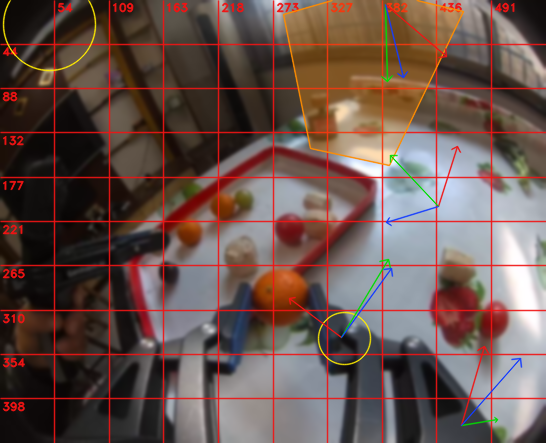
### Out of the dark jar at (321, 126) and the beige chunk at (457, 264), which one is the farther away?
That's the dark jar.

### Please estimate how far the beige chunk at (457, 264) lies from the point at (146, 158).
It's about 2241 mm.

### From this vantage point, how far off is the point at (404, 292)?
Close to 161 mm.

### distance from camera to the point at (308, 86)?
Somewhere near 1422 mm.

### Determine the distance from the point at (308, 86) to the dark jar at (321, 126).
Roughly 1492 mm.

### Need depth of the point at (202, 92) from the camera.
The point at (202, 92) sits about 1560 mm away.

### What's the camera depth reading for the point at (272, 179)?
I'd say 323 mm.

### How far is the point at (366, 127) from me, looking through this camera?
381 mm or so.

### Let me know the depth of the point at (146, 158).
The camera is 1657 mm from the point at (146, 158).

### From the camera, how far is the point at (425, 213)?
207 mm or so.

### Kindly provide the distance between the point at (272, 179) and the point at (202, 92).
Just about 1904 mm.

